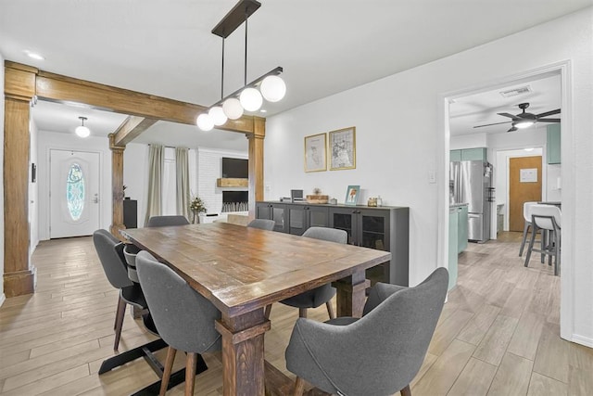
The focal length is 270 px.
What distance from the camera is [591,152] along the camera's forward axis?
77.0 inches

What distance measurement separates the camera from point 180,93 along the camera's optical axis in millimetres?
3625

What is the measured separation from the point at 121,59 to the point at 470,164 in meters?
6.38

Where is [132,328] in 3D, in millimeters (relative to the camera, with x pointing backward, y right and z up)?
(-2283, -1368, -1093)

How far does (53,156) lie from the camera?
20.0 ft

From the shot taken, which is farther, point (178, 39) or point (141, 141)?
point (141, 141)

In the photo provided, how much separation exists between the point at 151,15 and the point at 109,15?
31cm

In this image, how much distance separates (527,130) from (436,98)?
4.76 m

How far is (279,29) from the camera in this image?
2.23 m

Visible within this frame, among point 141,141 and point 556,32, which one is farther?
point 141,141

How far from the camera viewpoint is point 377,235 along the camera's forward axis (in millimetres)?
2879

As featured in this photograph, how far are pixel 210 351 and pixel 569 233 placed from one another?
2.59 metres

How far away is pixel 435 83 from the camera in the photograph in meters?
2.80

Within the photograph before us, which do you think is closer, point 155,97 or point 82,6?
point 82,6

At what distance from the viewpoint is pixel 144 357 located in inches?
73.0

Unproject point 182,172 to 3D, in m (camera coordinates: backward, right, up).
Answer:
(-7.57, -3.18, 0.72)

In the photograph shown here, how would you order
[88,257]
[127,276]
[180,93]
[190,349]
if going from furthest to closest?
[88,257]
[180,93]
[127,276]
[190,349]

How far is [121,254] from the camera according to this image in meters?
2.06

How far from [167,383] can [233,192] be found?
7297mm

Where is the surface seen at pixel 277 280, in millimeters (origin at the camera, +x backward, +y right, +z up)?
(-1148, -80, -347)

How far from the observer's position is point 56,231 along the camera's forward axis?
242 inches

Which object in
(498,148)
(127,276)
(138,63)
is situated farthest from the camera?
(498,148)

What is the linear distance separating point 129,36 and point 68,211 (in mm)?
5789
